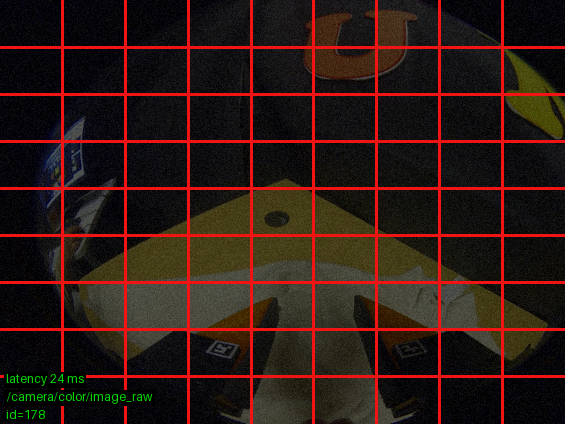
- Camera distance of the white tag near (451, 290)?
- Close to 213mm.
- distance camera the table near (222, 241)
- It's about 379mm away.
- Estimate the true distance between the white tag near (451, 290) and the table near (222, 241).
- The distance is about 471mm.
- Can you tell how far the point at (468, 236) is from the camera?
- It's about 212mm away.
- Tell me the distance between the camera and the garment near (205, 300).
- Roughly 246mm.
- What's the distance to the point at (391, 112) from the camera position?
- 241mm.
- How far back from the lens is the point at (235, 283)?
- I'd estimate 273mm.
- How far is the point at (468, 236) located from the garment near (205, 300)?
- Best guess: 465mm.
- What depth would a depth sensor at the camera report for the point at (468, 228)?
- Looks like 207mm.
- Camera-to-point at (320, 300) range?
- It's roughly 244mm from the lens.
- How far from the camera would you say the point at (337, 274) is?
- Its depth is about 285mm.
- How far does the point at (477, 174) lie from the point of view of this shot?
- It's about 165mm away.
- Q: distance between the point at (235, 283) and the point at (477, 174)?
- About 431mm.
